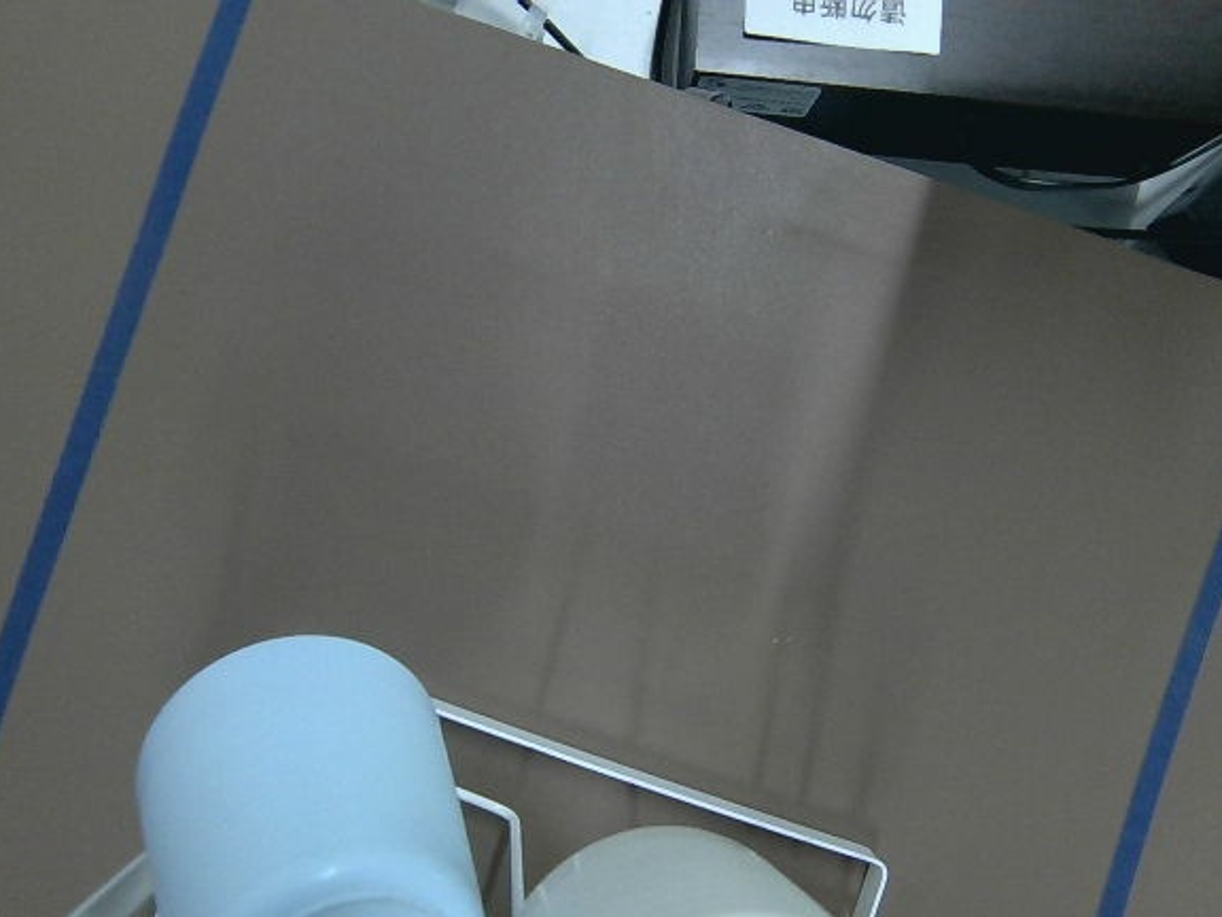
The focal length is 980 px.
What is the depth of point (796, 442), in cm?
35.2
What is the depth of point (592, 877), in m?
0.192
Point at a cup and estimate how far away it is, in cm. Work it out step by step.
Location: (306, 843)
Endpoints: (152, 868), (458, 810)
Apparent size = √((458 − 152)² + (868 − 810)²) = 311 px
True size ≈ 6.4 cm
Distance from the camera = focal length × true size ÷ apparent size = 980 × 6.4 ÷ 311 = 20.2 cm
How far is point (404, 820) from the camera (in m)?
0.208
